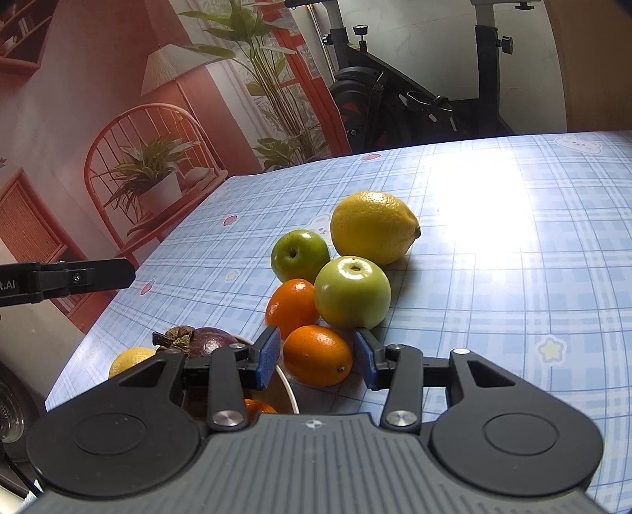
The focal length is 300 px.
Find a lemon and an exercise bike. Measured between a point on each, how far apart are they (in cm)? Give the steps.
Lemon: pixel (376, 227), depth ≈ 19.2 cm
Exercise bike: pixel (385, 109), depth ≈ 99.8 cm
Offset across the image ≈ 60.2 cm
Depth offset = 99.8 - 19.2 = 80.6 cm
Distance = √(offset across the image² + depth offset²) = √(60.2² + 80.6²) = 100.6 cm
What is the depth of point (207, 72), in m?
0.770
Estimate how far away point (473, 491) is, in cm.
3.3
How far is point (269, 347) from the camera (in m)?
0.107
